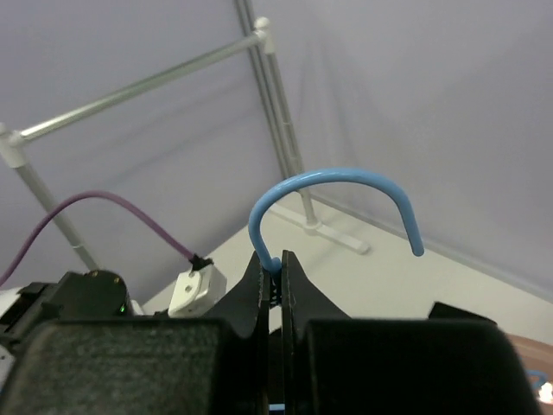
Find the depth of the spot at pixel x=467, y=316. No need to be exact. Don't use digits.
six hundred eighty-one millimetres
depth from camera for the spot at pixel x=185, y=191
No need to be exact. Don't use digits.
nine hundred thirty-five millimetres
Depth of the spot at pixel x=470, y=207 from the viewer? No need to be exact. Don't use digits.
seven hundred eight millimetres
Depth comparison between the spot at pixel x=184, y=72 and the spot at pixel x=108, y=137: which is farther?
the spot at pixel x=108, y=137
The spot at pixel x=184, y=72 to the spot at pixel x=470, y=207, how far? No need to be exact. Don't use digits.
six hundred twenty-six millimetres
Camera distance of the spot at pixel x=292, y=61? No need to be exact. Don't use digits.
eight hundred forty-one millimetres
Say the depth of the spot at pixel x=209, y=32. No need to be exact. Don't use digits.
eight hundred twenty-three millimetres
Please give distance of the spot at pixel x=292, y=61 from the spot at pixel x=185, y=191. No need to be exact. Don't use digits.
four hundred forty-two millimetres
